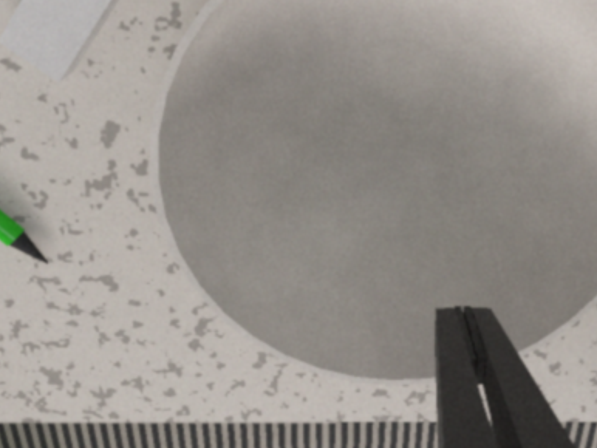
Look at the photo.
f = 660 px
Question: Determine whether the bowl at (409, 139) is positioned farther from the camera than the point at (23, 441). Write 1 for yes and 0 for no.
Answer: 0

Question: Report the depth value at the point at (579, 346). No need to be exact. Reply in plain English.
Answer: The point at (579, 346) sits 367mm from the camera.

Question: Say whether the point at (328, 152) is located less than 630mm from the camera that shot this. Write 1 for yes and 0 for no.
Answer: 1

